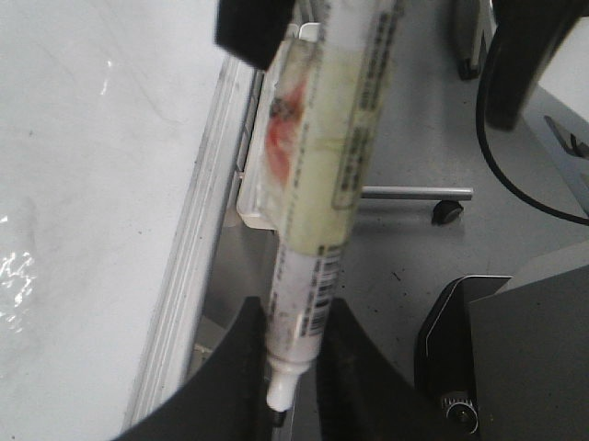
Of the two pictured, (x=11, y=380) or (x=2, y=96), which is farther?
(x=2, y=96)

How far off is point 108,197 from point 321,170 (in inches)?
5.53

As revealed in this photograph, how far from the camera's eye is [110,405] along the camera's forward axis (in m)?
0.18

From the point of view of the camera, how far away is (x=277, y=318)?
109mm

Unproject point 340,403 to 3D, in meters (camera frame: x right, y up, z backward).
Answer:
(0.008, -0.036, -0.081)

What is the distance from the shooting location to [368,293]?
108.2 cm

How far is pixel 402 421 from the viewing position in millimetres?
66

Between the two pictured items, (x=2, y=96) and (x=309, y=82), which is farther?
(x=2, y=96)

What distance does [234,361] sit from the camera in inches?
3.22

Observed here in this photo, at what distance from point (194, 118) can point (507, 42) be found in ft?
0.62

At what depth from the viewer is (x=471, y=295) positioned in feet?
3.17

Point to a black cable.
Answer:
(512, 186)

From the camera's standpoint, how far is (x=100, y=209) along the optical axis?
20.0 cm

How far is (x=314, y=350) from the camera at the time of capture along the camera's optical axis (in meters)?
0.11

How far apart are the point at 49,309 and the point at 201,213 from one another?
0.08 meters

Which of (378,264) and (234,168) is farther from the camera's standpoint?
(378,264)

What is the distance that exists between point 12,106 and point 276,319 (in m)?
0.15

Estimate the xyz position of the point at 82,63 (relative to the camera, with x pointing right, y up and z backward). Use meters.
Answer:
(-0.099, 0.064, -0.213)
